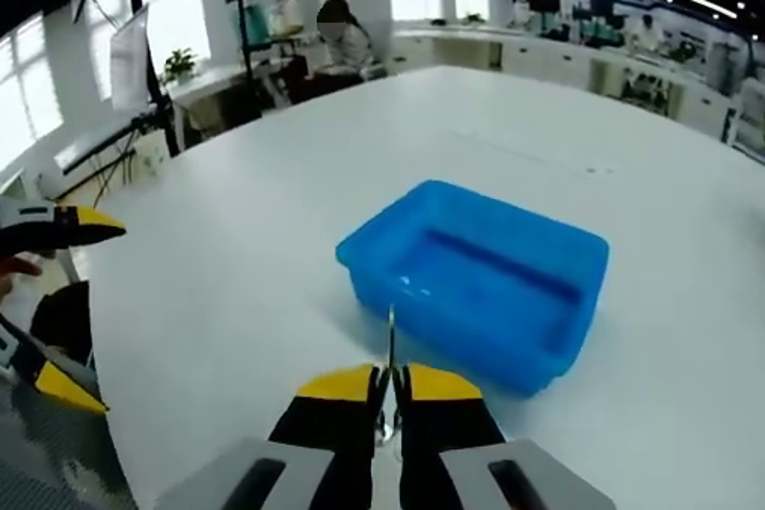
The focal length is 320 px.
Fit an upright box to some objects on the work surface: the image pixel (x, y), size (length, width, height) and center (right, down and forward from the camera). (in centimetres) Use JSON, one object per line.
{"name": "blue plastic tray", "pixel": [509, 293], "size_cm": [17.0, 12.2, 5.2], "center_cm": [6.8, 1.6, 22.0]}

